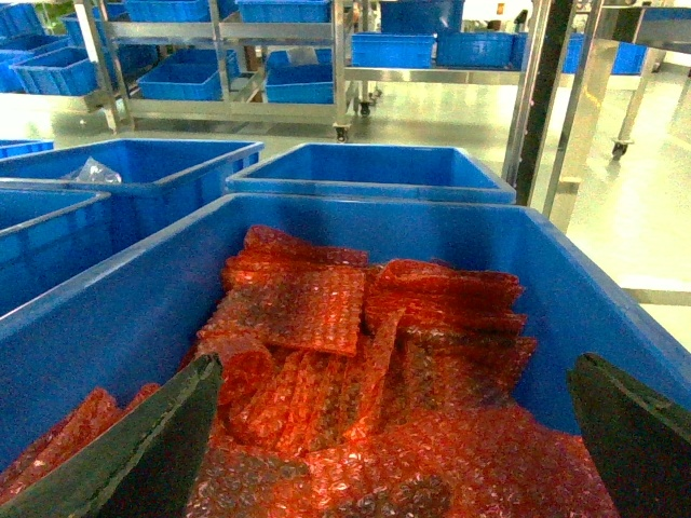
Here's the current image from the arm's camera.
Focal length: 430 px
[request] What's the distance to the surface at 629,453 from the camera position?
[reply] 0.082 m
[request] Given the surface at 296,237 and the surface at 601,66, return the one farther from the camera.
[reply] the surface at 601,66
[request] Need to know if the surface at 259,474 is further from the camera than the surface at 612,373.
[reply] yes
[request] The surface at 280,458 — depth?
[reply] 0.240 m
